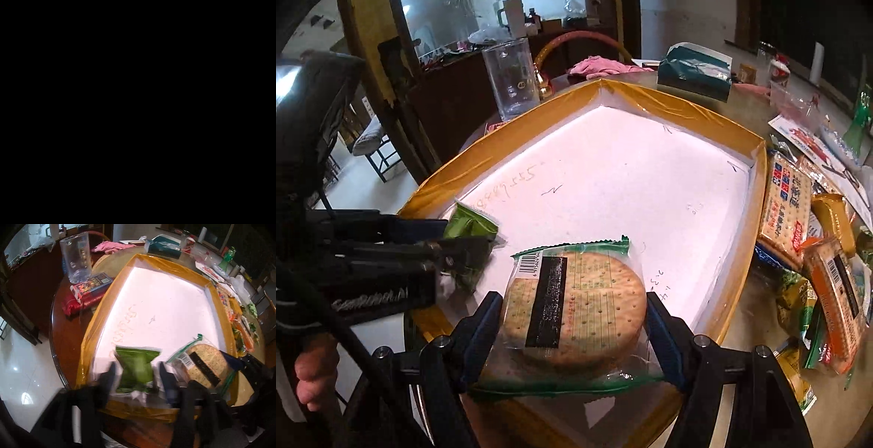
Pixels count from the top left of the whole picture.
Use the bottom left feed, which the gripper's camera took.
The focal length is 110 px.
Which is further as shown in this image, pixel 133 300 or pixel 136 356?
pixel 133 300

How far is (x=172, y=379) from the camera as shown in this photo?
0.086 metres

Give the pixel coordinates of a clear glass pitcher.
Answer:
(77, 258)

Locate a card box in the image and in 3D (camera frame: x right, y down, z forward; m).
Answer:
(90,288), at (-0.101, -0.107, 0.194)

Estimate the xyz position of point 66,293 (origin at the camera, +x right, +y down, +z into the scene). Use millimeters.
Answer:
(-194, -120, 223)

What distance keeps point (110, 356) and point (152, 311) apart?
0.338 feet

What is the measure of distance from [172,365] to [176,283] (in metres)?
0.206

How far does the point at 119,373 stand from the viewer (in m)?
0.114

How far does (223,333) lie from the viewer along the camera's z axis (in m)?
0.164

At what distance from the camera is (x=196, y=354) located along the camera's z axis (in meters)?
0.129

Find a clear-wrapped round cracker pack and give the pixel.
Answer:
(202,362)

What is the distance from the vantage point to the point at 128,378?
105 millimetres

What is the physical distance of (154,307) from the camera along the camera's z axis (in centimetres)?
18.3

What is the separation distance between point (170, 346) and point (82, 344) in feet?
0.394

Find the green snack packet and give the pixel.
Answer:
(136, 369)

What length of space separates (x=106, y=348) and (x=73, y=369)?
79mm

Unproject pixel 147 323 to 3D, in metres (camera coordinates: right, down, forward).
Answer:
(0.016, -0.022, 0.165)

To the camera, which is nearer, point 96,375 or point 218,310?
point 96,375

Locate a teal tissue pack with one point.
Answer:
[164, 246]

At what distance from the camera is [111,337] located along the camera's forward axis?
0.476ft

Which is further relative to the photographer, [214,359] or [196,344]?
[196,344]

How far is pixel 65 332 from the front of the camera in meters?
0.177
